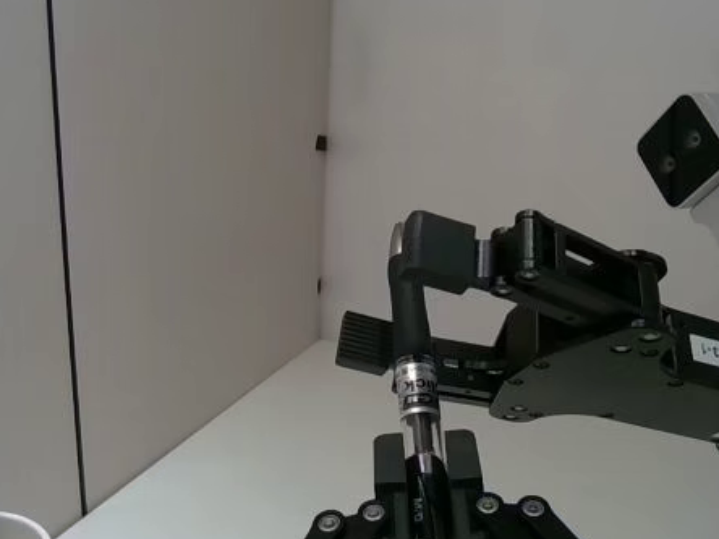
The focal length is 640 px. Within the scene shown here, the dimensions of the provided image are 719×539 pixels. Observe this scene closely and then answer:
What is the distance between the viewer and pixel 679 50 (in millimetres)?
589

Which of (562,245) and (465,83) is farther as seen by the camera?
(465,83)

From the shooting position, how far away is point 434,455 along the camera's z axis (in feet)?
0.501

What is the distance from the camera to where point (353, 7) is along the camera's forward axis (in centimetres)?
68.4

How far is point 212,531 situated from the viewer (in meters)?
0.465

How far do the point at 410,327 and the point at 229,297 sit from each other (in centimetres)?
47.4

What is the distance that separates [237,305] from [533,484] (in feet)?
1.053

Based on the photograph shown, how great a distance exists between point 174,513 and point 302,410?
201 millimetres

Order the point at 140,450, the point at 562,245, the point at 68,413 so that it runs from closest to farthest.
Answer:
the point at 562,245, the point at 68,413, the point at 140,450

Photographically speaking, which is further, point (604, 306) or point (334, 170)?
point (334, 170)

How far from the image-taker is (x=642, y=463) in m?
0.587

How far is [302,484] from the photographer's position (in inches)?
20.98

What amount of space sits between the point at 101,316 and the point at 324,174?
35.3 centimetres

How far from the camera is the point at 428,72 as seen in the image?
2.214 feet

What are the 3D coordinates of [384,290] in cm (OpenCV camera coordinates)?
(3.1, 2.4, 76.1)

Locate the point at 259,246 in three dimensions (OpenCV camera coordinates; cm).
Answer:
(-10.1, -2.4, 65.8)

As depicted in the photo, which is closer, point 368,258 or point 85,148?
point 85,148

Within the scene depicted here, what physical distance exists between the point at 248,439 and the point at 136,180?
10.06 inches

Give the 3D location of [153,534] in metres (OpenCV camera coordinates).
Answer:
(-0.141, 0.182, 0.454)

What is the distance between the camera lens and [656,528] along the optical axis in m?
0.490

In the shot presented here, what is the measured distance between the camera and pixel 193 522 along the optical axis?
0.472 m

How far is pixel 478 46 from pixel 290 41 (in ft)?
0.636

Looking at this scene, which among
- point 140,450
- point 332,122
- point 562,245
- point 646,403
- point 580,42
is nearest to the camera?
point 562,245
